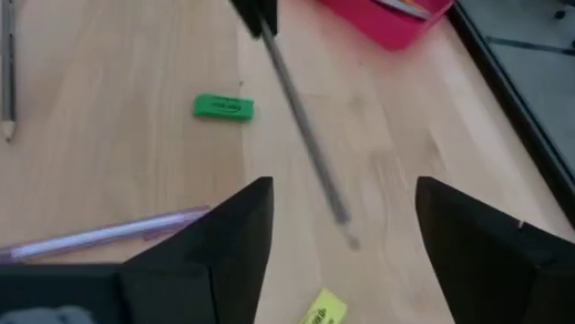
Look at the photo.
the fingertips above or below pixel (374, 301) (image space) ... above
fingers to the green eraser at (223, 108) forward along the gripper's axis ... 0.189 m
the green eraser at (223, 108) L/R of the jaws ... left
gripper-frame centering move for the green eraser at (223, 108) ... 0.082 m to the left; 0.033 m down
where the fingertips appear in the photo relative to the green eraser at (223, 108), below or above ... below
